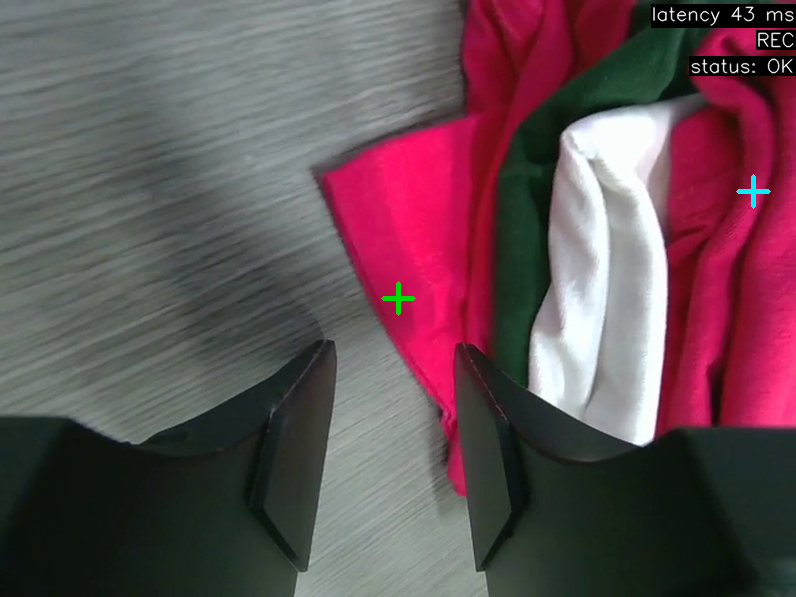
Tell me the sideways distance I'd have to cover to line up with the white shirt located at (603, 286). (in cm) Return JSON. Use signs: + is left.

{"left_cm": -5.9}

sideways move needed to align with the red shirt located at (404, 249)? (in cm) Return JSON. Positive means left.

{"left_cm": -0.4}

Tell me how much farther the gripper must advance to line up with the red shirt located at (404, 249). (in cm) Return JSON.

{"value_cm": 2.5}

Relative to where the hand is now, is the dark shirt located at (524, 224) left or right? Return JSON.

{"value": "right"}

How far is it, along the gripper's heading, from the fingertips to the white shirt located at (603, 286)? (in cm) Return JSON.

{"value_cm": 0.7}

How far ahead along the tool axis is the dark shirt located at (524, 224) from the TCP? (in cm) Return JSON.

{"value_cm": 2.6}

